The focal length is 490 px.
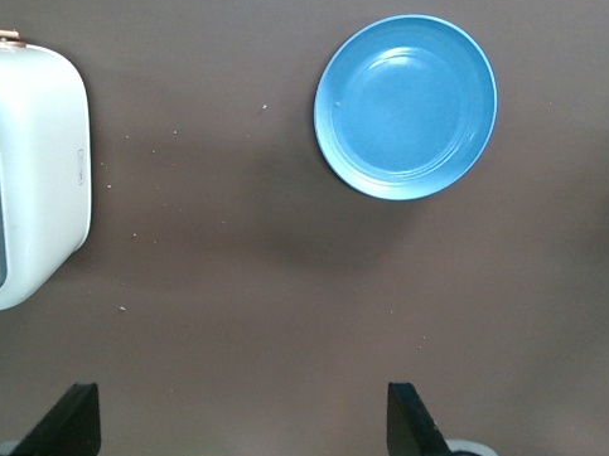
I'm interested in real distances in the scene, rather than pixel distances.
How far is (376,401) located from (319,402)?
0.08 metres

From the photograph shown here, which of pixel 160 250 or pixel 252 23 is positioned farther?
pixel 160 250

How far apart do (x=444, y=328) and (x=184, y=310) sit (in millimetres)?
339

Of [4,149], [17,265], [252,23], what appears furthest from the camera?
[252,23]

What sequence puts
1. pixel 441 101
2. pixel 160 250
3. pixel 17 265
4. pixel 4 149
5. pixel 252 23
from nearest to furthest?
pixel 4 149 → pixel 17 265 → pixel 252 23 → pixel 441 101 → pixel 160 250

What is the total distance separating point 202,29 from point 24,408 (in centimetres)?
54.7

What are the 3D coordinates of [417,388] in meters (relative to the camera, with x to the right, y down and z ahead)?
(0.155, 0.221, 0.689)

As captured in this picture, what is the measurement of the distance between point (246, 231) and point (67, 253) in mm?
199

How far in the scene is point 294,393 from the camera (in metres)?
0.67

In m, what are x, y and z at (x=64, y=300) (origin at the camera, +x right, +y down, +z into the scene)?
(-0.297, 0.090, 0.592)

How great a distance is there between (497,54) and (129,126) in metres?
0.41

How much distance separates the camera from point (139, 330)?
61.7 cm

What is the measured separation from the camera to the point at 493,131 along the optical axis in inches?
22.42

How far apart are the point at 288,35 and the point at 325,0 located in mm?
53

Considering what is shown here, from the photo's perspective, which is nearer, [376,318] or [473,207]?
[473,207]

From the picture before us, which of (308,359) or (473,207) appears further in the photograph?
(308,359)

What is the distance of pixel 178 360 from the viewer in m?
0.64

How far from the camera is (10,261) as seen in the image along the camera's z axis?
1.295 ft

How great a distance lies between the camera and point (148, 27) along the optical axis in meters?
0.49

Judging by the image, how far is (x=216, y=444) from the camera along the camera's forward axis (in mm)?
692

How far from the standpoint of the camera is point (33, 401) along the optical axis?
63.9 centimetres

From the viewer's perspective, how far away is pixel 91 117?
20.35 inches

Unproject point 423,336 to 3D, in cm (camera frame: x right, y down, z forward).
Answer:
(15.5, 14.4, 66.0)
